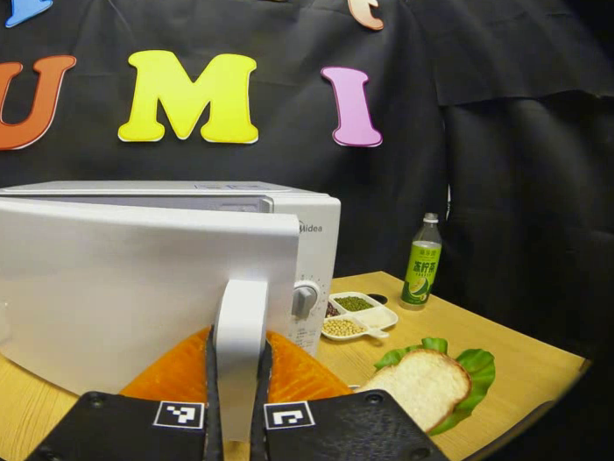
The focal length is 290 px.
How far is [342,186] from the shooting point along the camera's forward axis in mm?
759

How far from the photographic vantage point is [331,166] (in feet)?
2.41

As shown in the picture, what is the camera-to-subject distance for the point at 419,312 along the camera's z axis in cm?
48.7

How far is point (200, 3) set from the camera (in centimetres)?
49.2

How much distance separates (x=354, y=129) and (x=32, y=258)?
0.79 metres

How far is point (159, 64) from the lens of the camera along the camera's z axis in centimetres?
49.3

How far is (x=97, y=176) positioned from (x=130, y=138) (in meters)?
0.13

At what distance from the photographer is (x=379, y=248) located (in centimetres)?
86.0

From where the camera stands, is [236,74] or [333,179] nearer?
[236,74]

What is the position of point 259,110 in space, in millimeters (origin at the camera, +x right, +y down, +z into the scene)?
(-106, -337, 631)

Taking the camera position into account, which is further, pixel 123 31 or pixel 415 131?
pixel 415 131

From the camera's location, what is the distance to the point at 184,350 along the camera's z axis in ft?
0.33

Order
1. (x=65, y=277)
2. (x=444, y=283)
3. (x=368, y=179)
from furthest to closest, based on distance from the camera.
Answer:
(x=444, y=283), (x=368, y=179), (x=65, y=277)

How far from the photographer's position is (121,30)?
41.5cm

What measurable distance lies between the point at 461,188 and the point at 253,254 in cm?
96.8

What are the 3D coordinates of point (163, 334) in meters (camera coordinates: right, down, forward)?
(-0.070, 0.063, 0.122)

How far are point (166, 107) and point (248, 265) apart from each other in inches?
23.65

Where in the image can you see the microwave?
(296, 240)
